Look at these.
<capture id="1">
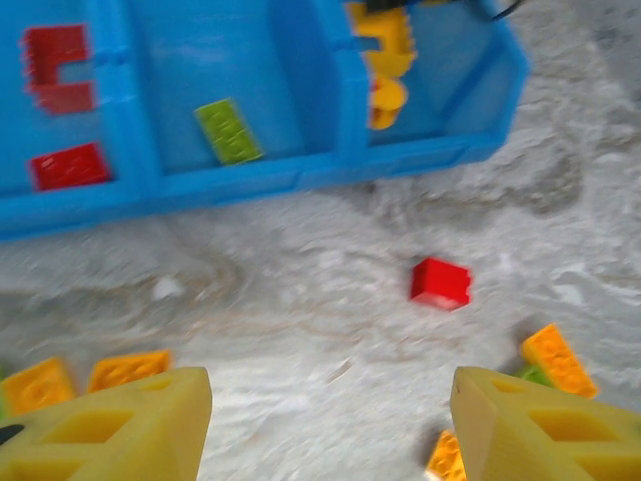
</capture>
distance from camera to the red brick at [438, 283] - 12.4 inches.
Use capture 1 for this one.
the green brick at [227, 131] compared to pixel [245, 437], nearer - Pixel [245, 437].
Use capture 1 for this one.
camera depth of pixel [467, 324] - 13.4 inches.
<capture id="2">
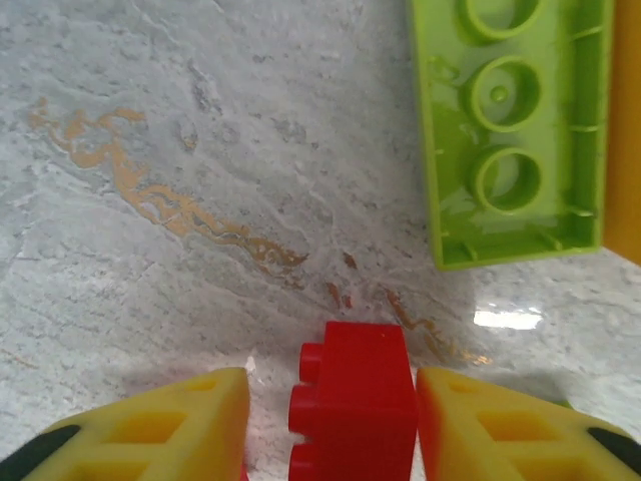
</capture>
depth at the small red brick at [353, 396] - 2.9 inches.
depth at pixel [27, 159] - 3.6 inches.
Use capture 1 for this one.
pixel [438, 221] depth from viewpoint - 14.7 inches.
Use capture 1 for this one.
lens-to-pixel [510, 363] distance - 13.2 inches.
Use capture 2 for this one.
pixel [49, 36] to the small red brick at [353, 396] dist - 3.8 inches.
